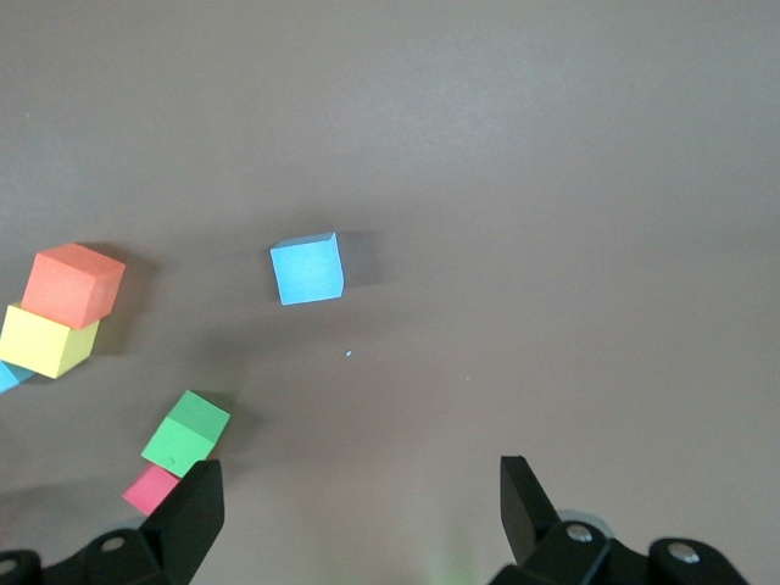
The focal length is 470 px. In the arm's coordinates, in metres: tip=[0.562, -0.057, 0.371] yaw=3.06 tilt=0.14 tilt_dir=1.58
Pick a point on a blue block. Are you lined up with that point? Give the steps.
Blue block: pixel (307, 262)
Where the gripper would land: (375, 263)
Offset right in the image: about -0.065 m
Offset up in the image: about 0.013 m
Image right, in the arm's axes = (cos(yaw), sin(yaw)) = (cos(3.06), sin(3.06)) = (-0.997, 0.082)
Image up, in the arm's axes = (-sin(yaw), cos(yaw)) = (-0.082, -0.997)
Move = offset right * image right + offset up * image up = -0.065 * (-0.997, 0.082) + 0.013 * (-0.082, -0.997) = (0.064, -0.018) m
Goal = tip + move = (0.562, -0.057) + (0.064, -0.018) = (0.626, -0.075) m
Length of the move = sqrt(0.064^2 + (-0.018)^2) = 0.066 m
Lined up (within 0.02 m)? 0.066 >= 0.02, so no
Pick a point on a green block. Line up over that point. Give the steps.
Green block: pixel (190, 429)
Where the gripper would land: (375, 263)
Offset right in the image: about -0.202 m
Offset up in the image: about -0.168 m
Image right, in the arm's axes = (cos(yaw), sin(yaw)) = (cos(3.06), sin(3.06)) = (-0.997, 0.082)
Image up, in the arm's axes = (-sin(yaw), cos(yaw)) = (-0.082, -0.997)
Move = offset right * image right + offset up * image up = -0.202 * (-0.997, 0.082) + (-0.168) * (-0.082, -0.997) = (0.215, 0.151) m
Goal = tip + move = (0.562, -0.057) + (0.215, 0.151) = (0.777, 0.094) m
Length of the move = sqrt(0.215^2 + 0.151^2) = 0.263 m
Lined up already (within 0.02 m)? 0.263 >= 0.02, so no
